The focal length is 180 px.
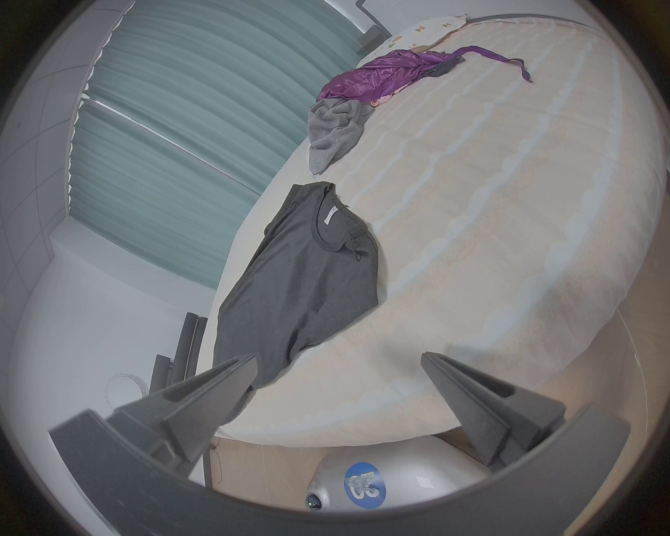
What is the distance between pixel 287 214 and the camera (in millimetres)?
430

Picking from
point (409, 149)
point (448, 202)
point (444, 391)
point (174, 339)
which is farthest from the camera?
point (174, 339)

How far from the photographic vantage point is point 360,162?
299 mm

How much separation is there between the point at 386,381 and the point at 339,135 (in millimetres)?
431

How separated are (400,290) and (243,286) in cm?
47.0

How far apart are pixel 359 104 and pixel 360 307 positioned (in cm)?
50.6

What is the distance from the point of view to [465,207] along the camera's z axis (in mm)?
130

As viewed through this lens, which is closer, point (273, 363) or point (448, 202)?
point (448, 202)

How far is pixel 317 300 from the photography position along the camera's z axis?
221 millimetres

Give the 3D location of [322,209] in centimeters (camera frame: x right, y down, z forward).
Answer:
(-2.1, -10.6, 31.8)

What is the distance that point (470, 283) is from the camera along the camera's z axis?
10.8 centimetres

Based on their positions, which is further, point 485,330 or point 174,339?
point 174,339

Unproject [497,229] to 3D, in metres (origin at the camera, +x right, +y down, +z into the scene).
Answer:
(0.121, -0.029, 0.104)

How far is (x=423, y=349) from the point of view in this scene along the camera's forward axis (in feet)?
0.378

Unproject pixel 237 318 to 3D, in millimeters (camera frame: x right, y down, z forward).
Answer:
(-257, 132, 433)

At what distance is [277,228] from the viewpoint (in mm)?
448

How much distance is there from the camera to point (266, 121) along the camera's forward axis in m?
1.179

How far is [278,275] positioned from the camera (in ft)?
1.118

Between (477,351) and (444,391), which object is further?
(477,351)

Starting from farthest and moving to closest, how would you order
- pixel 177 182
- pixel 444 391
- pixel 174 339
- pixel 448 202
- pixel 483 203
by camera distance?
pixel 174 339 > pixel 177 182 > pixel 448 202 > pixel 483 203 > pixel 444 391

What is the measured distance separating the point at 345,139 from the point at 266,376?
465mm

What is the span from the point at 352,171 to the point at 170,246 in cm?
246.7

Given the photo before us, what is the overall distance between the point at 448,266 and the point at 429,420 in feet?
0.365
